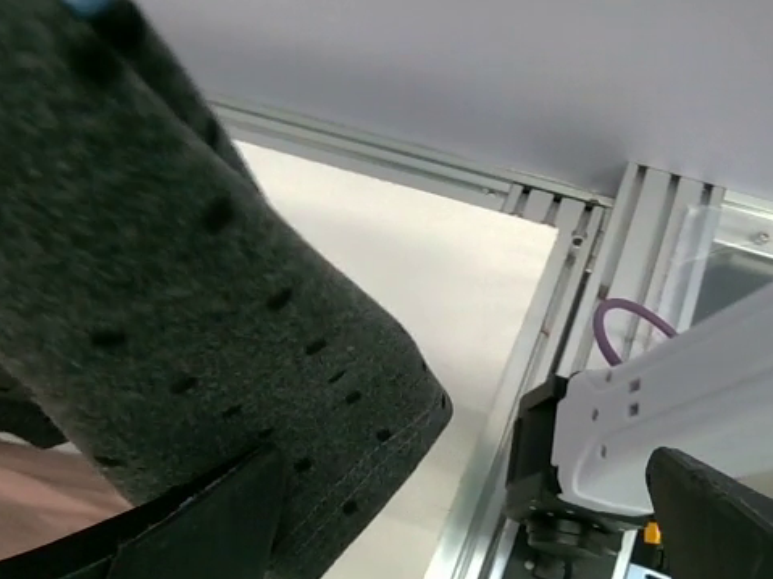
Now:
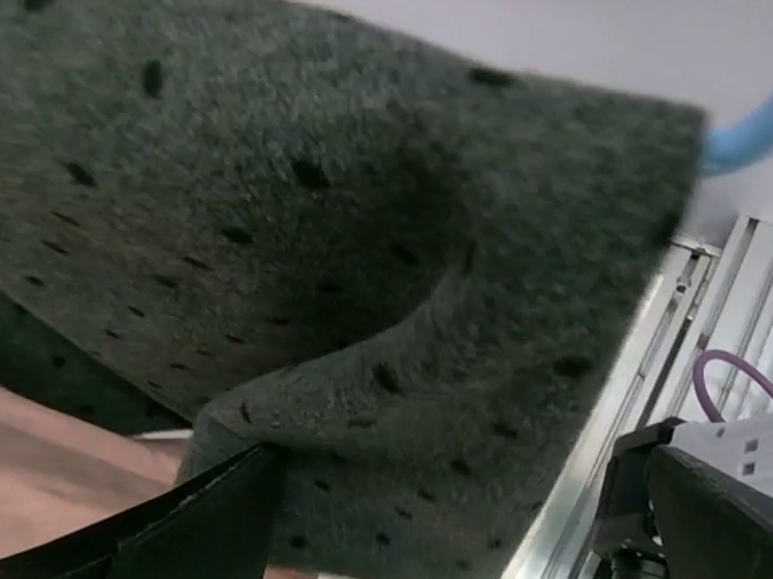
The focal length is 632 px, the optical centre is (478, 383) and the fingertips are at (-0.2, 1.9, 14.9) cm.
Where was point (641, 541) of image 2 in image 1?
[547, 499]
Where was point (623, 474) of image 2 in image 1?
[527, 435]
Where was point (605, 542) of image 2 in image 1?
[517, 506]
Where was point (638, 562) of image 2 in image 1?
[553, 522]
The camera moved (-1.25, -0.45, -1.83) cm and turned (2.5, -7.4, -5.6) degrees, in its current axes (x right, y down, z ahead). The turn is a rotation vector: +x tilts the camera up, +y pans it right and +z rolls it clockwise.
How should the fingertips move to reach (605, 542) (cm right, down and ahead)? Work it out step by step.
Match in image 1: (517, 506)
Lens distortion: small, but the point shifts too little to triangulate reliably
Depth by eye ≈ 33.4 cm
Right of the camera = (x − centre x) × depth ÷ focal length = (605 − 478) × 33.4 ÷ 632 = 6.7 cm
Down from the camera = (y − centre y) × depth ÷ focal length = (542 − 383) × 33.4 ÷ 632 = 8.4 cm
Offset = (right, down, depth) − fingertips = (6.7, 8.4, 33.4) − (-0.2, 1.9, 14.9) = (6.9, 6.5, 18.5) cm
Between the fingers? no
